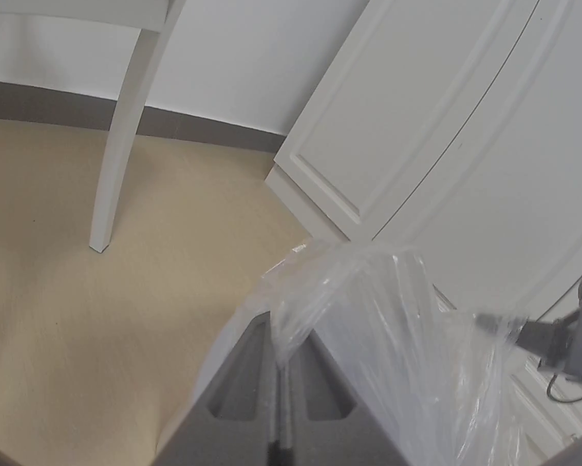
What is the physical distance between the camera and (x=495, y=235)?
481 millimetres

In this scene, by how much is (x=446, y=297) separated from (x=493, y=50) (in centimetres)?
55.8

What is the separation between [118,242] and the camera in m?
0.414

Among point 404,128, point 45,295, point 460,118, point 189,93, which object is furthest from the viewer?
point 189,93

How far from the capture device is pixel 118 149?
0.917ft

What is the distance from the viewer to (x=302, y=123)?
74.2 cm

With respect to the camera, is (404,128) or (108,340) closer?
(108,340)

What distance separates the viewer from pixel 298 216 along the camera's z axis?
2.670ft

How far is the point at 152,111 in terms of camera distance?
25.07 inches

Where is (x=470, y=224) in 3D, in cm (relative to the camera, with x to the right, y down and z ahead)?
(38.4, -0.4, 51.1)

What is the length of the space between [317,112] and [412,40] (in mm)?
322

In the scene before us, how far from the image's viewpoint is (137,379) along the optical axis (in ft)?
0.966

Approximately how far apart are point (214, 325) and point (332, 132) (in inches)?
21.88

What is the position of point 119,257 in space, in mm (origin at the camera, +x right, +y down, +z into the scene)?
(-283, 51, 396)

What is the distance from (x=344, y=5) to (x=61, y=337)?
1.145 metres

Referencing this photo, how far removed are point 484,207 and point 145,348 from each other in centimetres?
65.4

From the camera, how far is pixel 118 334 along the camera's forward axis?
1.041ft

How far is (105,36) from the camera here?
0.406 metres

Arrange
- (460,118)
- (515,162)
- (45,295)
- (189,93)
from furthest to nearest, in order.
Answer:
(189,93) > (460,118) > (515,162) > (45,295)

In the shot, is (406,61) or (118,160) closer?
(118,160)

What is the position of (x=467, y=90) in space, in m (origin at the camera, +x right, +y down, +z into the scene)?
(0.393, -0.291, 0.459)

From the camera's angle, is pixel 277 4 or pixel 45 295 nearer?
pixel 45 295

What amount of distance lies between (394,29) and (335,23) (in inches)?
13.54
